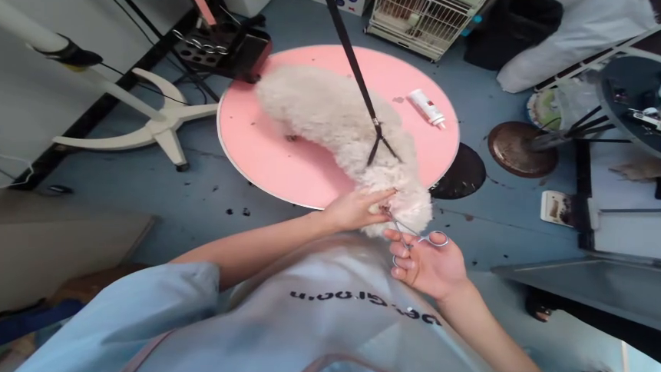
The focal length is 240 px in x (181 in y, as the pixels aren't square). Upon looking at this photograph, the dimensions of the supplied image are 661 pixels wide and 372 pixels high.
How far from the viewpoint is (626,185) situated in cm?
137.9

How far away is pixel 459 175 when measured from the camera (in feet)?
3.074

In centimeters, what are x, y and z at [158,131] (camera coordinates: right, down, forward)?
(-91.8, -40.1, 141.4)

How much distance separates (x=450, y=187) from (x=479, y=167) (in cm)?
18.5

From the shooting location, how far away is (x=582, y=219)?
5.085 ft

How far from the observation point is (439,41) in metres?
1.441

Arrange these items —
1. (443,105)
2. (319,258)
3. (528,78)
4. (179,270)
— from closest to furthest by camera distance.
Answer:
1. (179,270)
2. (319,258)
3. (443,105)
4. (528,78)

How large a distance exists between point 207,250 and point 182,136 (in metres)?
1.529

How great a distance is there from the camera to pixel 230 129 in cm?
70.2

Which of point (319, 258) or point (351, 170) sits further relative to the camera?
point (351, 170)

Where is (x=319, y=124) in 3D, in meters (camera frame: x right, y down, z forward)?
(-0.020, -0.153, 0.441)

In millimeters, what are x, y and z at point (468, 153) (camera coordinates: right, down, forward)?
(609, -182, 967)

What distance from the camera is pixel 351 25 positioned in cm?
174.0

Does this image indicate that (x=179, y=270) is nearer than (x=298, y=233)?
Yes

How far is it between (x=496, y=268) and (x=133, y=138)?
2.401 metres

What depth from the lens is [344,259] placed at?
38.7cm

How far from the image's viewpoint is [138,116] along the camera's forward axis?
4.631ft

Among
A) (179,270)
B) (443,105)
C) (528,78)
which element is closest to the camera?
(179,270)

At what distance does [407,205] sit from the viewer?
1.399ft

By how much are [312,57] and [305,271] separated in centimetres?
81.7

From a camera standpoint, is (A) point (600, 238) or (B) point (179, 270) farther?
(A) point (600, 238)

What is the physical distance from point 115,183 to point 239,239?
5.211ft

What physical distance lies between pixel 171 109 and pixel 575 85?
2782mm
